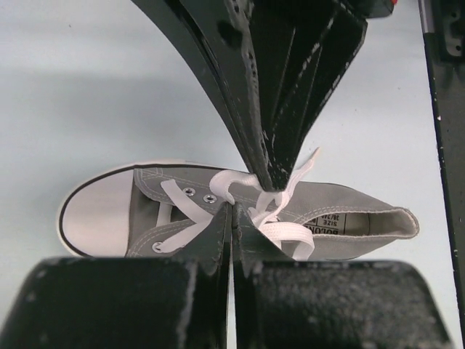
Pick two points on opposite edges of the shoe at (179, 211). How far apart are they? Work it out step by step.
Physical span ≈ 24.1 cm
Opposite edges: (59, 214), (401, 207)
Span in pixels = √((401 - 59)² + (214 - 207)²) = 342 px
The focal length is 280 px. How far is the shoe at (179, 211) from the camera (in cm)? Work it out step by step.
Distance = focal length · physical span / span in pixels = 280 · 24.1 / 342 = 19.7 cm
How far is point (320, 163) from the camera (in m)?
0.273
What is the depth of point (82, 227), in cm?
19.9
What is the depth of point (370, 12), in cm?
10.9
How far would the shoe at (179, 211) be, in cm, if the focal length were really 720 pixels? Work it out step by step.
Distance = focal length · physical span / span in pixels = 720 · 24.1 / 342 = 50.7 cm
